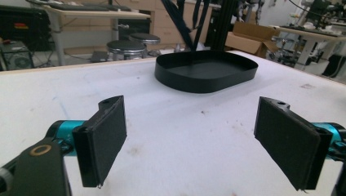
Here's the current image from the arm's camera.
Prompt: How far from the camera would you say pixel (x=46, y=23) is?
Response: 210 centimetres

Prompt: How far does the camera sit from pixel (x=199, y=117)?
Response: 26 centimetres

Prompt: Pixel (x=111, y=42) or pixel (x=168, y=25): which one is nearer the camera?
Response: pixel (x=111, y=42)

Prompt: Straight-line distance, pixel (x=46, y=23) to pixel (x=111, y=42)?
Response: 126 centimetres

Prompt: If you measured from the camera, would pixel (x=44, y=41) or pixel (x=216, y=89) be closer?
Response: pixel (x=216, y=89)

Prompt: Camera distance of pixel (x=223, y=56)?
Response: 54 centimetres

